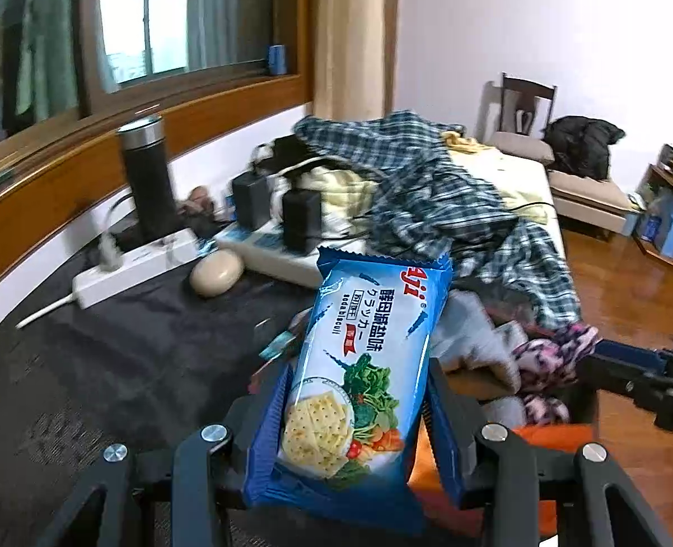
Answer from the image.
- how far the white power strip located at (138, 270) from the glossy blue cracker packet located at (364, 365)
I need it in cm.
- 39.9 cm
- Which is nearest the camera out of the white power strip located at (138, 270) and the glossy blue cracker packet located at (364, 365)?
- the glossy blue cracker packet
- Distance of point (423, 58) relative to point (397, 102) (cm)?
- 40.3 cm
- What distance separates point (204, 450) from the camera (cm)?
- 7.0 cm
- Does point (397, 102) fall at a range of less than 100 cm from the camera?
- no
